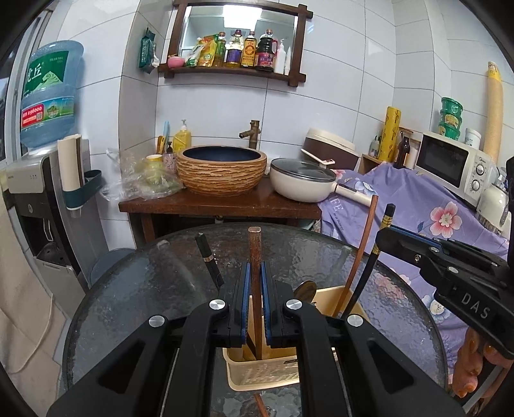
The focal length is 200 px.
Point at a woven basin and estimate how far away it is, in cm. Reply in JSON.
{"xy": [222, 169], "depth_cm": 65.0}
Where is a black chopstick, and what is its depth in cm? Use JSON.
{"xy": [209, 260], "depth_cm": 15.6}
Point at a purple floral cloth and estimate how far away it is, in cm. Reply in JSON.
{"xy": [417, 205], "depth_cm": 68.9}
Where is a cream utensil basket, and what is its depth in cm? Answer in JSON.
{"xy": [257, 375], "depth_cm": 14.5}
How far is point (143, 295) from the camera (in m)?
0.316
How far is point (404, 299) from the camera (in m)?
0.357
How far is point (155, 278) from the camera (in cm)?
36.0
